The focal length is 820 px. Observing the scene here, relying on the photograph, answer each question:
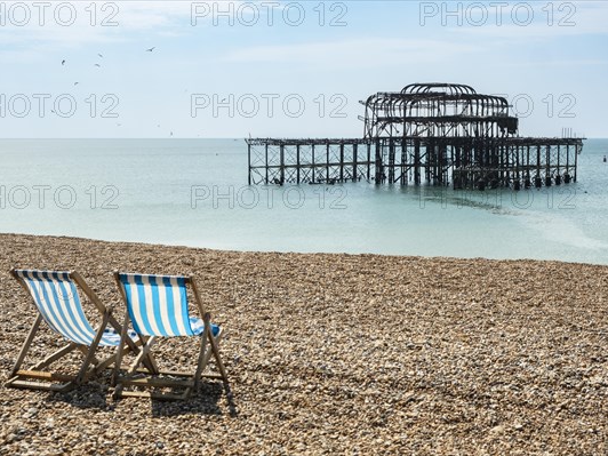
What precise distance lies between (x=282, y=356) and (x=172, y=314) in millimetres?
1053

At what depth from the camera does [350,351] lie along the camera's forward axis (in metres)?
5.93

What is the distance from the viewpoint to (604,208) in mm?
29843

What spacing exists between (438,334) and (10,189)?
1487 inches

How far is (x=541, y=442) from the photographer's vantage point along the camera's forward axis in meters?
4.41

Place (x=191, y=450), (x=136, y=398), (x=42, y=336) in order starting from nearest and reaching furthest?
(x=191, y=450) < (x=136, y=398) < (x=42, y=336)

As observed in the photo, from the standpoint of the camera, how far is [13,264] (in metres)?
10.1

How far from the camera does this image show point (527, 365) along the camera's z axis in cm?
565

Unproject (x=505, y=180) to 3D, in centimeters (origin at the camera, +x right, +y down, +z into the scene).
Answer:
(898, -214, 3629)

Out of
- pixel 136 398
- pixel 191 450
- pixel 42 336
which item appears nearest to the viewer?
pixel 191 450

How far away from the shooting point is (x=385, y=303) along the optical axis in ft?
25.9

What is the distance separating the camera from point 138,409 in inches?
189

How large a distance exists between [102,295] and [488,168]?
2702 cm

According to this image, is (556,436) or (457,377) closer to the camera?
(556,436)

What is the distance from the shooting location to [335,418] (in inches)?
184

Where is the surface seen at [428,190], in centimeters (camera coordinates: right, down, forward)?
(533, -162, 3501)

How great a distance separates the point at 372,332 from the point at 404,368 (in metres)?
1.17

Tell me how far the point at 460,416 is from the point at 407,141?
32.4 m

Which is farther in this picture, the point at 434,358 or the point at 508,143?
the point at 508,143

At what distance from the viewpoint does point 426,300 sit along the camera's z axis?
8.14m

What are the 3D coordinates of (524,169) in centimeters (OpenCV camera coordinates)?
(975, -258, 3614)

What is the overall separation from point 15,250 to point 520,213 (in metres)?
18.2

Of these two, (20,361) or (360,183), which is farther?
(360,183)
